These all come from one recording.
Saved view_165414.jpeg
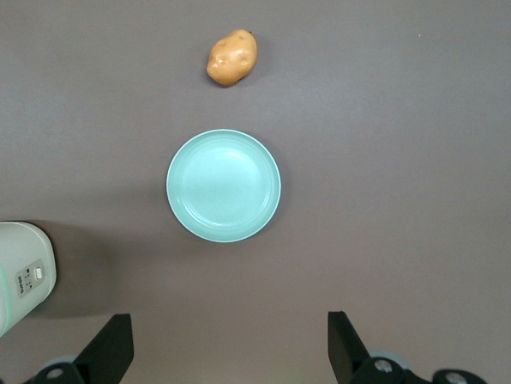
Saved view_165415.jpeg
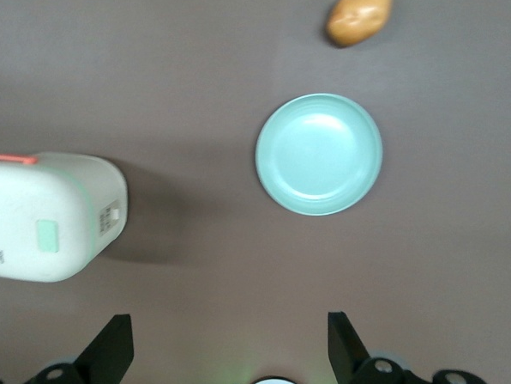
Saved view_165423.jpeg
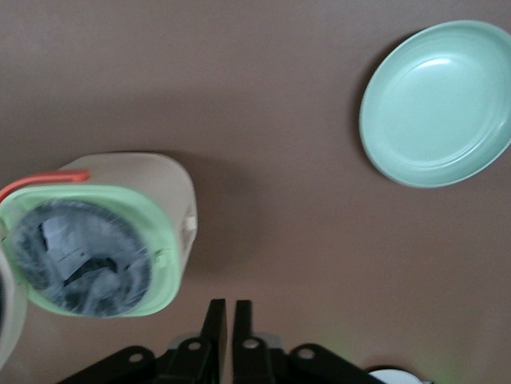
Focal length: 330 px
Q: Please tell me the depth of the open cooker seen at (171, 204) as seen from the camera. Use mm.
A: Around 358 mm
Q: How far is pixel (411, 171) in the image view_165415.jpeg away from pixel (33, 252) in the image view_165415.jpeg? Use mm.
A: Around 583 mm
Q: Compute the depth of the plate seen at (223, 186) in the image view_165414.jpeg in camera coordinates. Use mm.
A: Around 593 mm
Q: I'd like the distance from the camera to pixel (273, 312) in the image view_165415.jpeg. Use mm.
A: Around 641 mm
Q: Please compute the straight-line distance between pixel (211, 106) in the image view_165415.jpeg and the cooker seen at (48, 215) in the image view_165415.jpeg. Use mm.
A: Around 290 mm
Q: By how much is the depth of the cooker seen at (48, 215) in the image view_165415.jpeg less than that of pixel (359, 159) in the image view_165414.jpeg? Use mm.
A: 176 mm
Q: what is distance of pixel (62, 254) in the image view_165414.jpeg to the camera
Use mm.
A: Around 613 mm
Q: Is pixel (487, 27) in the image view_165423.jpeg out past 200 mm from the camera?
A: Yes
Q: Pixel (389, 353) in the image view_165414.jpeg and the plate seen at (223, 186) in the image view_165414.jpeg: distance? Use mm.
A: Around 478 mm
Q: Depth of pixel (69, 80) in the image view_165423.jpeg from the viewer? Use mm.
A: Around 429 mm
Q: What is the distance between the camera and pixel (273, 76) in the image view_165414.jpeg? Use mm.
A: Around 572 mm
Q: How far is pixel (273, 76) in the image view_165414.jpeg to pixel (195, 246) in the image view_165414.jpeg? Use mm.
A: Around 336 mm
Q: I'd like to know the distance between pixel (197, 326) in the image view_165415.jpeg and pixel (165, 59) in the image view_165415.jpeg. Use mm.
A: Around 501 mm
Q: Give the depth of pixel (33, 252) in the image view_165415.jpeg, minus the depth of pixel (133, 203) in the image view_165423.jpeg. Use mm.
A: 118 mm
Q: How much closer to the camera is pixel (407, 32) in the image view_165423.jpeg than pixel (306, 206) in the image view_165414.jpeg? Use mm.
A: 216 mm
